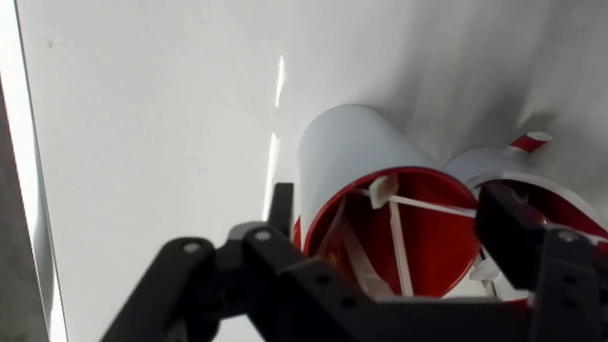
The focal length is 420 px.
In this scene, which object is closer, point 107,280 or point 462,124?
point 462,124

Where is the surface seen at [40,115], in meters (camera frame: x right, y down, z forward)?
(-0.167, -0.036, 0.269)

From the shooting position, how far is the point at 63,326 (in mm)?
353

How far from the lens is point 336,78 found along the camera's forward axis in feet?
0.903

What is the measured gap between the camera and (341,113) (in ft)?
0.872

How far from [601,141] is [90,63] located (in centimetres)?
36.1

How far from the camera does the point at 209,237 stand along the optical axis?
32.3 centimetres

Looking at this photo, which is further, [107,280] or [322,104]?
[107,280]

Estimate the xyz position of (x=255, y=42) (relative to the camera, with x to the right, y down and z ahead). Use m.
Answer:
(-0.030, -0.080, 0.260)

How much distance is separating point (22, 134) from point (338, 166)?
0.806 feet

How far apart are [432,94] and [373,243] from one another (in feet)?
0.372

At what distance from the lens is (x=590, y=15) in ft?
0.898

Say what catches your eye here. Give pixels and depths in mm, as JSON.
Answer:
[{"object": "mug", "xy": [346, 140], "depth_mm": 220}]

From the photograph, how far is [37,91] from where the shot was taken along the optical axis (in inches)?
10.30

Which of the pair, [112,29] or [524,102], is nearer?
[112,29]

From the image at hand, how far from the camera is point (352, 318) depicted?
0.082 metres

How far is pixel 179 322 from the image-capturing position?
90 millimetres

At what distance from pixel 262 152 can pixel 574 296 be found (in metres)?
0.226
